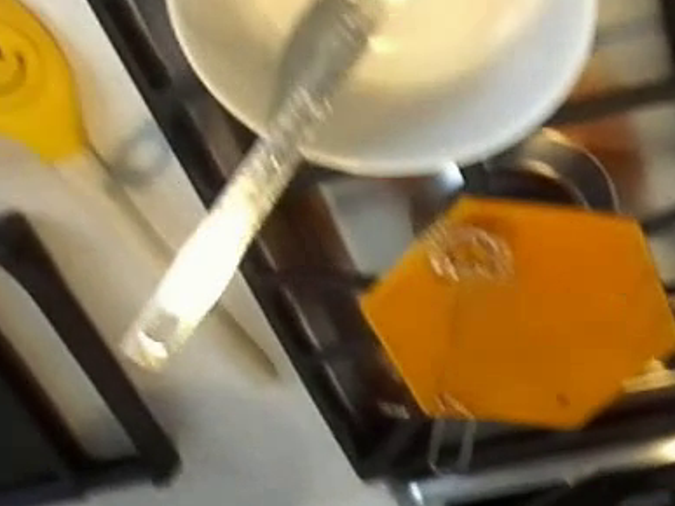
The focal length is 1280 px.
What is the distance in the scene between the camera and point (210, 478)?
0.870 m

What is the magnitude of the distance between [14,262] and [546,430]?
32.7 cm

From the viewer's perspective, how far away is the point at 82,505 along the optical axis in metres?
0.897

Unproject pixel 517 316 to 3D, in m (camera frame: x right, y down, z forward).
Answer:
(0.101, 0.036, 0.715)

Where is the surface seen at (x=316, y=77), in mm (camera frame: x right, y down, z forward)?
(-7, -76, 572)

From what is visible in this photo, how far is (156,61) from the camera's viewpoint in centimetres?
64.1

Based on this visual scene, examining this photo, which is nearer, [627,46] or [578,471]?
[627,46]

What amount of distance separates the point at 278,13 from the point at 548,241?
0.640ft

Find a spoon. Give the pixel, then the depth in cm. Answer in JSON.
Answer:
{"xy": [290, 109], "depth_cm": 56.8}

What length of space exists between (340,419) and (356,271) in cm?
9.8

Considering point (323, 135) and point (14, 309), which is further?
point (14, 309)

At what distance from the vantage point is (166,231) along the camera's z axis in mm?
750

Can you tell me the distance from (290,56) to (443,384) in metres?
0.251

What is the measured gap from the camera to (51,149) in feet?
2.340

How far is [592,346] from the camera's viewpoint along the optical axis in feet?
2.376

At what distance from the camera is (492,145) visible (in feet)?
1.890

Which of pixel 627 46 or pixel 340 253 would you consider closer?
pixel 627 46

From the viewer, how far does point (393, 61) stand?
60.0 cm
